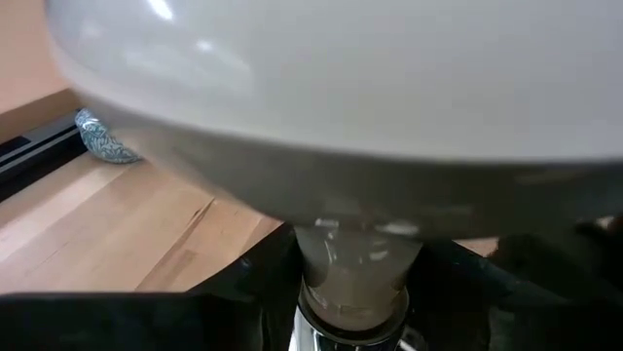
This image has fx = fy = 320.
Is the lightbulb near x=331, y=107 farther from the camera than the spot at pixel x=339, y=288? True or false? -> false
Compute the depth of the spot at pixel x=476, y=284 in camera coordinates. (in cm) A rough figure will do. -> Roughly 6 cm.
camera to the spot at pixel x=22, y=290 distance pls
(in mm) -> Roughly 177 mm.
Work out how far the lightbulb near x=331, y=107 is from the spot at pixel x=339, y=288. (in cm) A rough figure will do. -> About 5 cm.
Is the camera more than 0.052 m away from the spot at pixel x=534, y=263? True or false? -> true
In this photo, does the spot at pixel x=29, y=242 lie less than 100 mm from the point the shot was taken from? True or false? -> false
